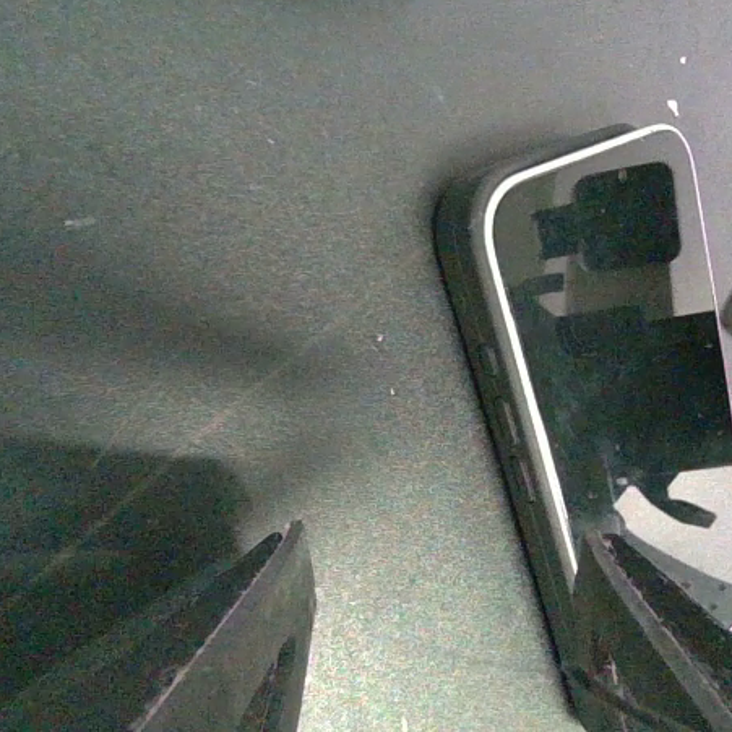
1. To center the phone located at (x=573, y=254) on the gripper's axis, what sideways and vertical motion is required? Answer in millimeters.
The gripper should go 28 millimeters to the right and 30 millimeters up.
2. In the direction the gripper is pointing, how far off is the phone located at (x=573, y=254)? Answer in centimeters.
Approx. 6.2 centimeters.
